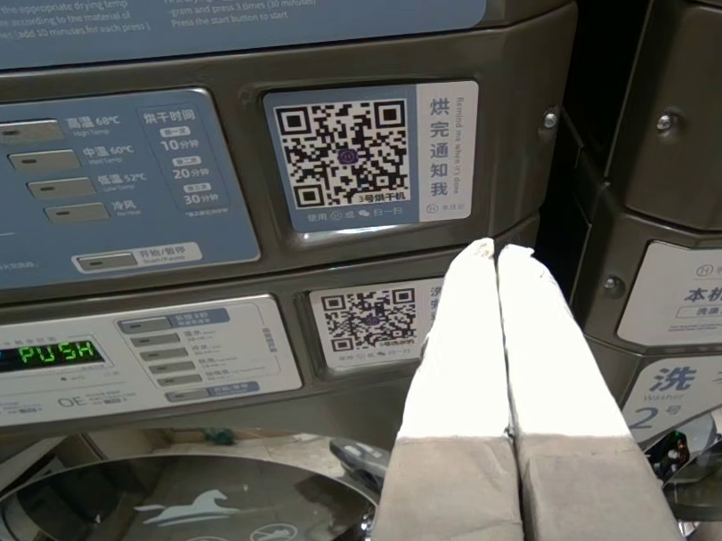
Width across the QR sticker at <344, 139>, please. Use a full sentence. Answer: From the image, the width of the QR sticker at <344, 139> is estimated at 6.1 centimeters.
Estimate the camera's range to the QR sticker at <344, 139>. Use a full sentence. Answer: Seen from the camera, the QR sticker at <344, 139> lies at a depth of 28.6 centimeters.
